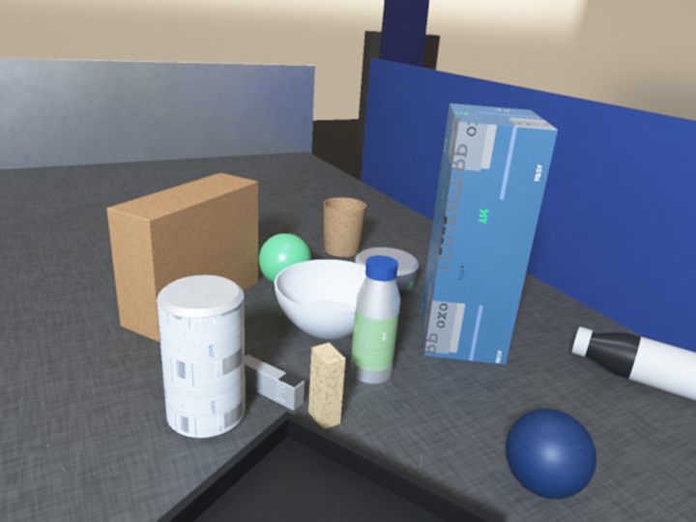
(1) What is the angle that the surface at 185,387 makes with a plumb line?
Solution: 0 degrees
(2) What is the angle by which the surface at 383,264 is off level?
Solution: 2 degrees
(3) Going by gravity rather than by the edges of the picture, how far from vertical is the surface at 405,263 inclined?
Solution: 90 degrees
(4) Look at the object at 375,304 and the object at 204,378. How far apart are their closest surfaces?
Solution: 113 mm
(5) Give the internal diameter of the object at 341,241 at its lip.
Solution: 60 mm
